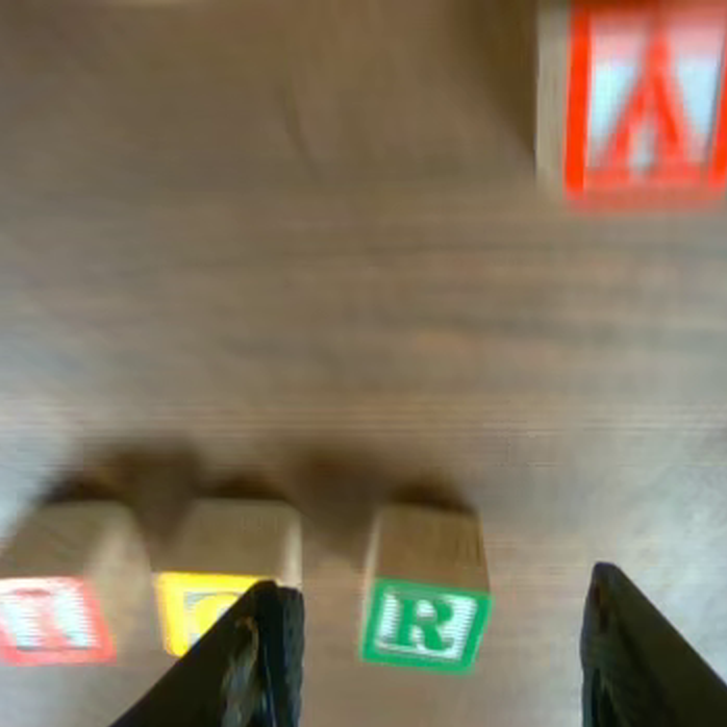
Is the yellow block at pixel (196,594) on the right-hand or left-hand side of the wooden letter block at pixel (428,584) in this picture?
left
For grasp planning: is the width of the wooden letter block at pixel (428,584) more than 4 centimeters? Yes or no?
no
